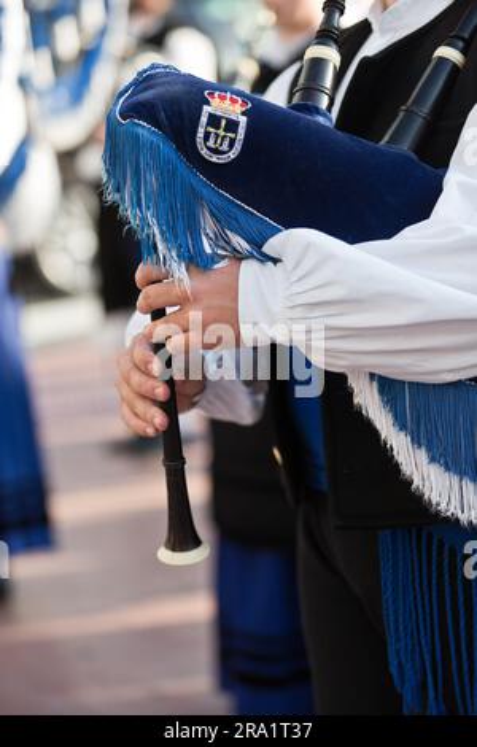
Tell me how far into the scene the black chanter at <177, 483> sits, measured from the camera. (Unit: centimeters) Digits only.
156.0
